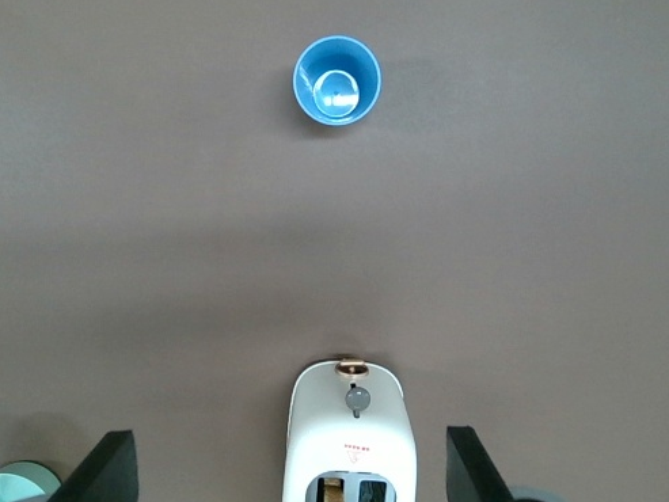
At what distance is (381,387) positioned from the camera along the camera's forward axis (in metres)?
0.582

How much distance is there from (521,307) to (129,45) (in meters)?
0.551

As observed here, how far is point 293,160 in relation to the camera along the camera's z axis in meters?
0.609

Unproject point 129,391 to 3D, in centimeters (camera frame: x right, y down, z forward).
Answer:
(-26.2, 17.9, 66.5)

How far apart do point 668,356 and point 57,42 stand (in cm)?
81.6

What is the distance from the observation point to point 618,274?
629 mm

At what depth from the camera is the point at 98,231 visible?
0.626 meters

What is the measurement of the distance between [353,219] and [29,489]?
54.1 centimetres

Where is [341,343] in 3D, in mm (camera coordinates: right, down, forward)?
(8, 114, 649)

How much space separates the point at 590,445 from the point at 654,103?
42.4 cm

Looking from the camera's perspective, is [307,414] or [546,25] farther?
[546,25]

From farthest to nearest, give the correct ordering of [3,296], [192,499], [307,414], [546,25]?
[192,499], [3,296], [546,25], [307,414]

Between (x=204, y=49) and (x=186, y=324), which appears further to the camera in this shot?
(x=186, y=324)

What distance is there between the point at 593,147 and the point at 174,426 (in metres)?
0.615

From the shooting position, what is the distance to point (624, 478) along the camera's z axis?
2.230 feet

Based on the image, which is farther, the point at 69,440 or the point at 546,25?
the point at 69,440

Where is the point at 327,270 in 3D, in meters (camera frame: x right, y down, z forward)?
(-0.009, 0.023, 0.632)

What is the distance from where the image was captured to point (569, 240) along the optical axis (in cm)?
62.2

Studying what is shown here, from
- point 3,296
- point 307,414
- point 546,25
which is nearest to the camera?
point 307,414

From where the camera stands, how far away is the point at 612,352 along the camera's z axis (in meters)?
0.648

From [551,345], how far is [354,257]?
266 millimetres

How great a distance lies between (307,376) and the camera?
0.625 m

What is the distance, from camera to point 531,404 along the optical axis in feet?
2.173
